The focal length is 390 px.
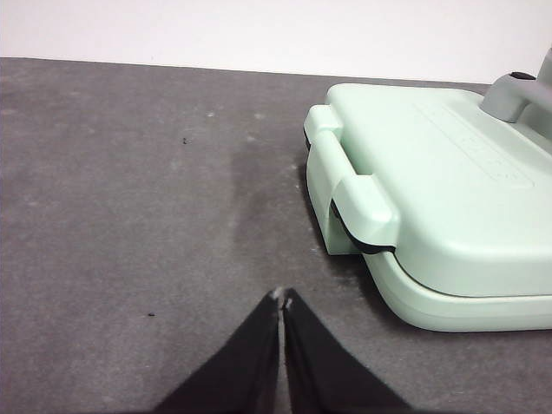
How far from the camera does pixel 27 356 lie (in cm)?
22.2

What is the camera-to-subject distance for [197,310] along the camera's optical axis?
25.7 cm

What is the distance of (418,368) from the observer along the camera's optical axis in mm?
236

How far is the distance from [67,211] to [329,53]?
517 millimetres

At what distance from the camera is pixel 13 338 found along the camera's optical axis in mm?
230

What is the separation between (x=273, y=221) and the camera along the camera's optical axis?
0.341 meters

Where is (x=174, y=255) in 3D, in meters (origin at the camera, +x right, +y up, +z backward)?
(-0.076, -0.036, -0.295)

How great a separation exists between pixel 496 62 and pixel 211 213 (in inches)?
25.99

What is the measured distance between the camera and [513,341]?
258mm

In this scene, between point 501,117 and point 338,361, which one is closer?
point 338,361

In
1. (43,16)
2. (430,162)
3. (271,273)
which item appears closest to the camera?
(430,162)

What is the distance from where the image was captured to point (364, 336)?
252 mm

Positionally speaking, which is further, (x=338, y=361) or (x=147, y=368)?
(x=147, y=368)

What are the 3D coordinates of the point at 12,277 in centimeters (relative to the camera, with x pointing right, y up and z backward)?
(-17.5, -4.7, -26.5)

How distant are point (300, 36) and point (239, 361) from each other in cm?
66.1

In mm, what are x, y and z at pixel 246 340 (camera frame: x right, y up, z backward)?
(-7, -30, -89)

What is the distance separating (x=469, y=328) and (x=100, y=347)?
21.5 centimetres

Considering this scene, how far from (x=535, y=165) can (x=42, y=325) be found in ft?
1.089

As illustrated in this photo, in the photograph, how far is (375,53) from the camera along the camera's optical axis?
0.690 meters

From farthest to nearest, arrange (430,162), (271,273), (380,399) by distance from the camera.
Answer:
(271,273), (430,162), (380,399)

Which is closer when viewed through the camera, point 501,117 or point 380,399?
point 380,399

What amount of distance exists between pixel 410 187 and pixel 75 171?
0.302 m

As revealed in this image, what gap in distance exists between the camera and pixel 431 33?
680mm
